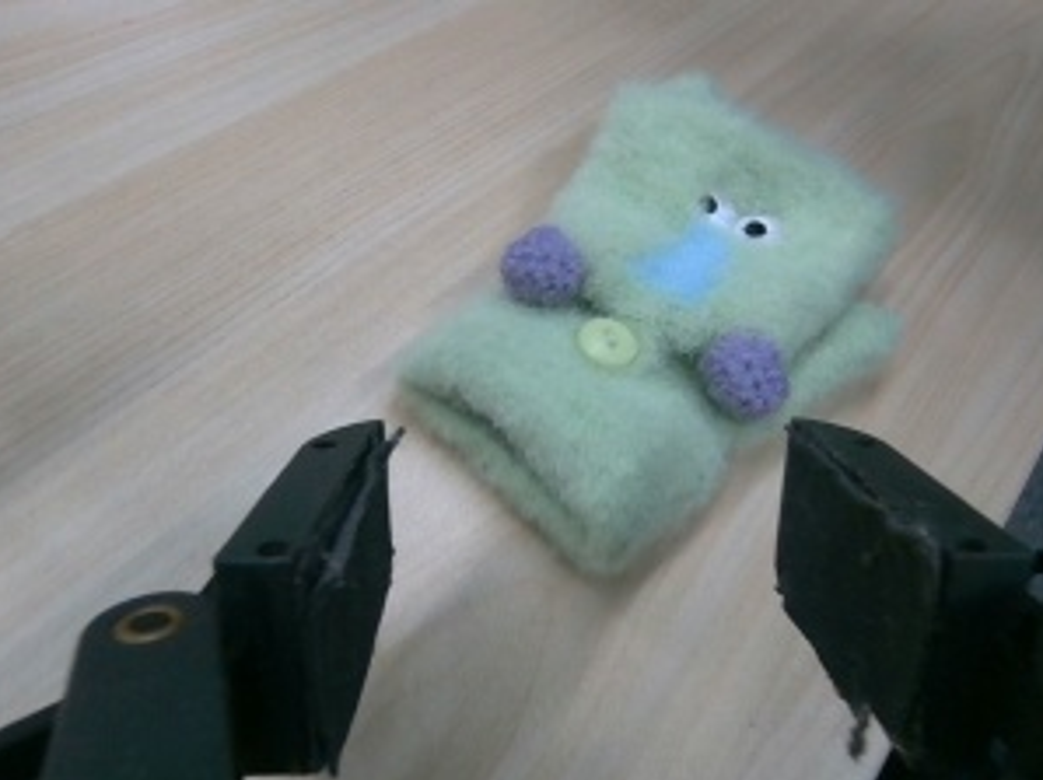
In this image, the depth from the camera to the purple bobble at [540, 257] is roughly 14.2 cm.
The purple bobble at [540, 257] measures 1.6 cm across.
